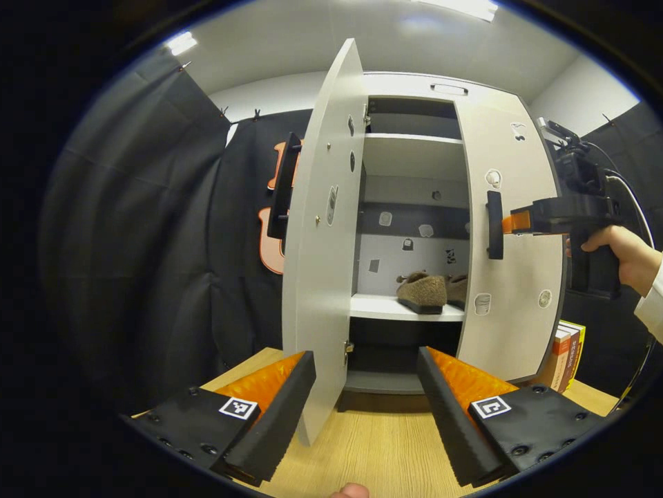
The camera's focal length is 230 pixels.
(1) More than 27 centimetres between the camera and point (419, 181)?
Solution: Yes
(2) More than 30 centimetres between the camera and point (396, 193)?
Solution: Yes
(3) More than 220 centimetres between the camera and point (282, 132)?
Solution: No
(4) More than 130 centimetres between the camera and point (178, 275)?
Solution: No
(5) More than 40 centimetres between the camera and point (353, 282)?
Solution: Yes
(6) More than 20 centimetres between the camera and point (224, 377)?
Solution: Yes
